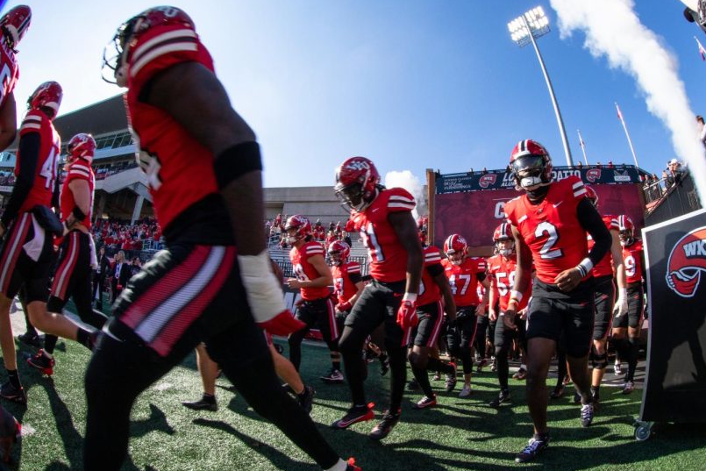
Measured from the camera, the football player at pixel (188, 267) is 4.7 ft away.
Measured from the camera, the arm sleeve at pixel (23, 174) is 7.9 ft away.
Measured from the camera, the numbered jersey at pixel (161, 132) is 5.1 ft away.
